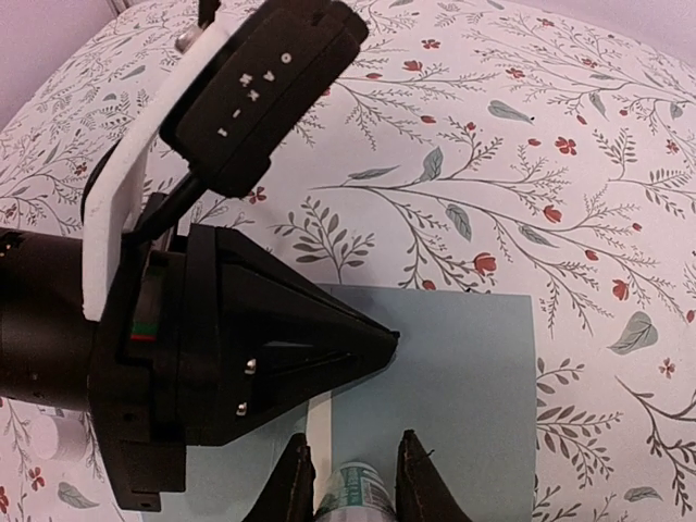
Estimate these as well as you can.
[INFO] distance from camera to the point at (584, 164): 7.7 in
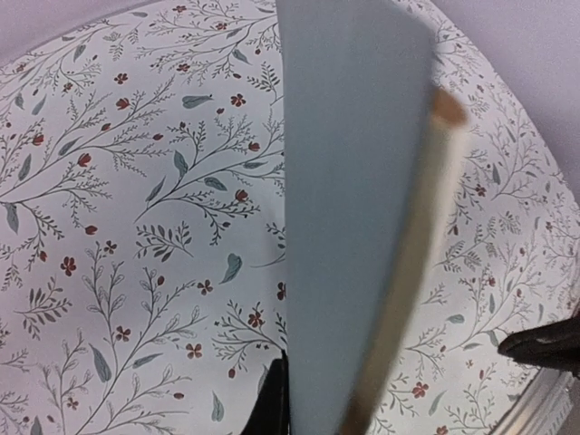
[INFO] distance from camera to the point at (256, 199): 11.0 in
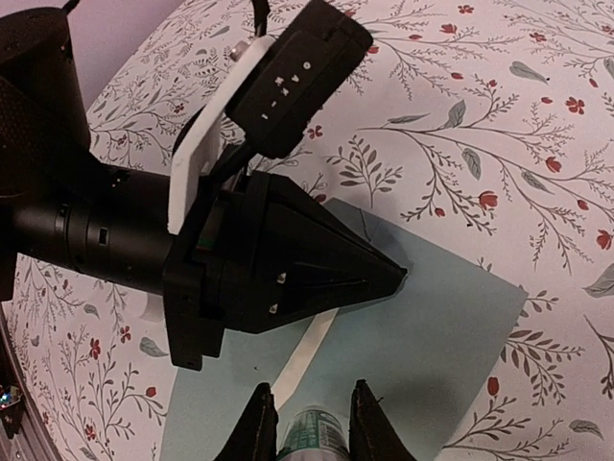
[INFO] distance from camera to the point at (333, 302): 6.2 in
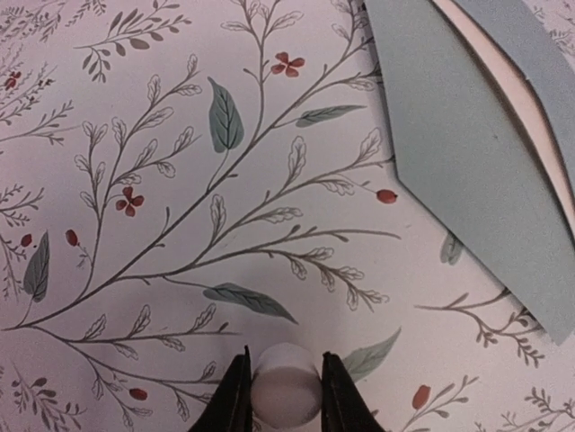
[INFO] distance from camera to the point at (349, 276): 4.3 in
